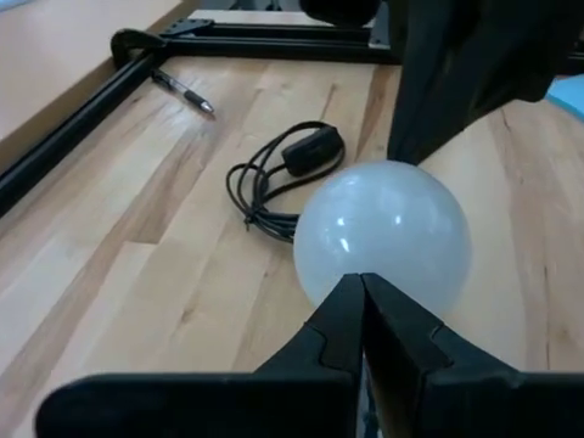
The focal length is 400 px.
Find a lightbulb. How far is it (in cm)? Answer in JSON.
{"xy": [381, 225], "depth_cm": 11.7}
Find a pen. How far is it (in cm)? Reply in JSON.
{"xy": [159, 77], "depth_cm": 49.2}
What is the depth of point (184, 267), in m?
0.289
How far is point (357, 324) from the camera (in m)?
0.074
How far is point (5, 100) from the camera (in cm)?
46.2
